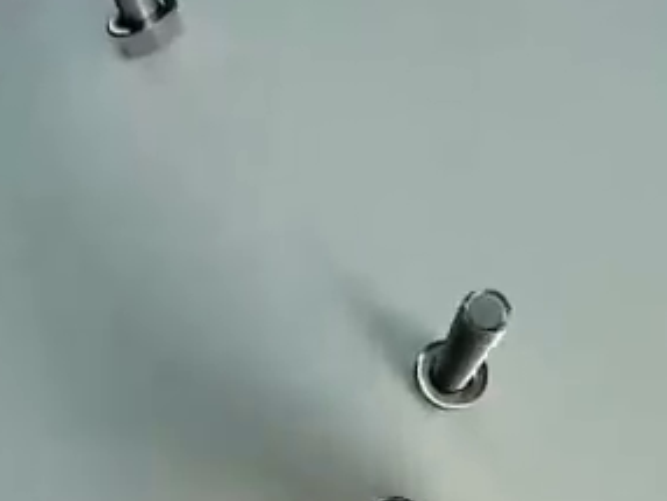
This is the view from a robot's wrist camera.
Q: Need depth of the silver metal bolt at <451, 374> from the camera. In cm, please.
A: ~11.8 cm.
